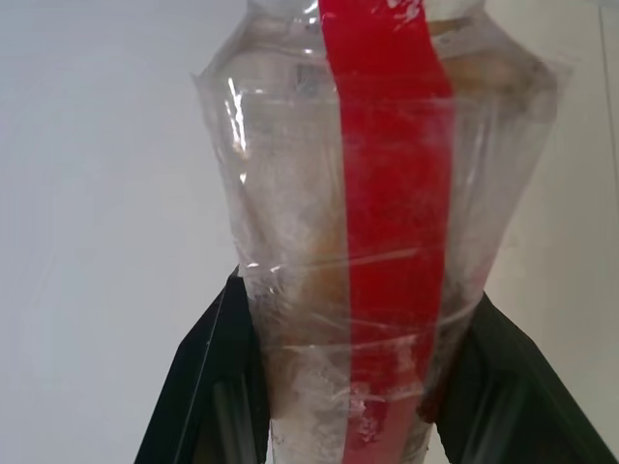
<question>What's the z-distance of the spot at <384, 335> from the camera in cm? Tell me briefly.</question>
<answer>Maybe 6.1 centimeters.</answer>
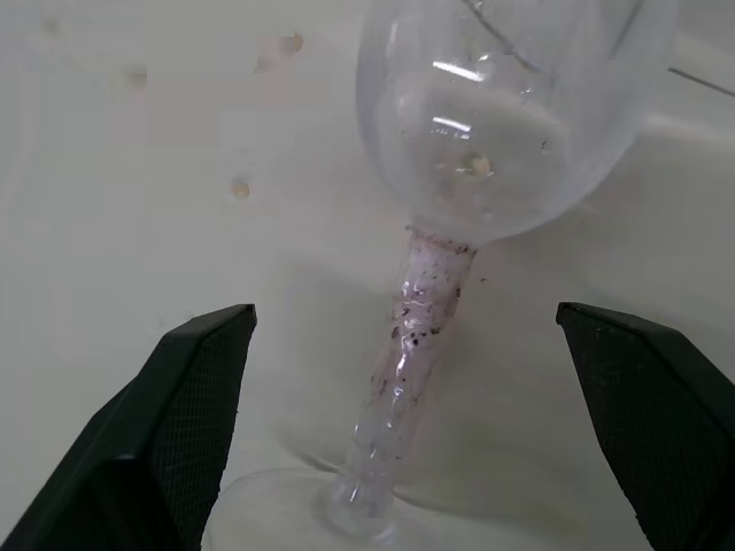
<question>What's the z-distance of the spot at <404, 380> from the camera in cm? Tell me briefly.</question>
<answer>Maybe 11.9 centimeters.</answer>
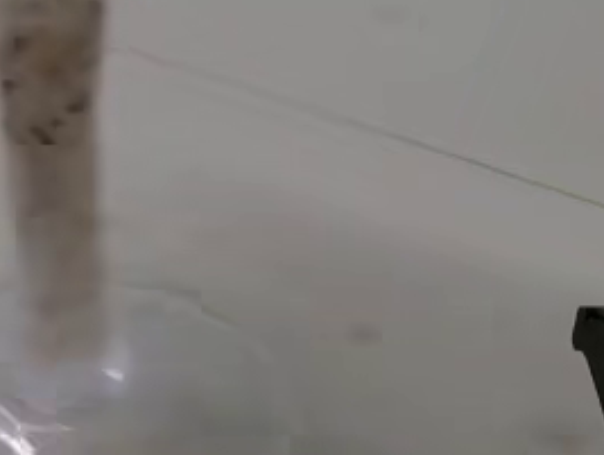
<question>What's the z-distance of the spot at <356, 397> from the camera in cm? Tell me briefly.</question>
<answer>Maybe 14.2 centimeters.</answer>
